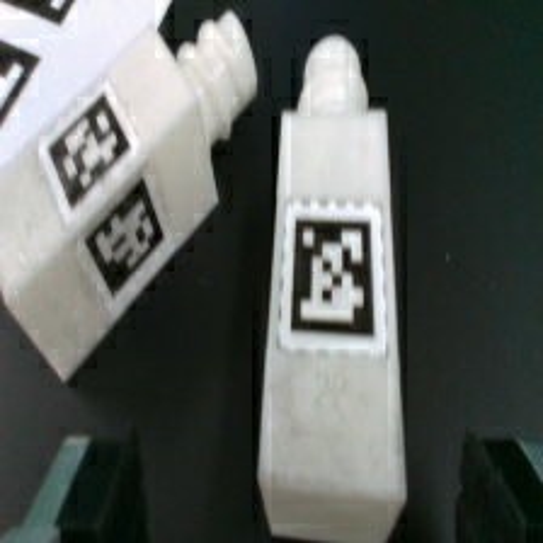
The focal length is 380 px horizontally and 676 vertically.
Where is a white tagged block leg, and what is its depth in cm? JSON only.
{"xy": [333, 469], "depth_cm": 7.7}
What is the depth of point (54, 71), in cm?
17.6
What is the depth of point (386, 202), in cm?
9.8
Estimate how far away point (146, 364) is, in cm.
12.7
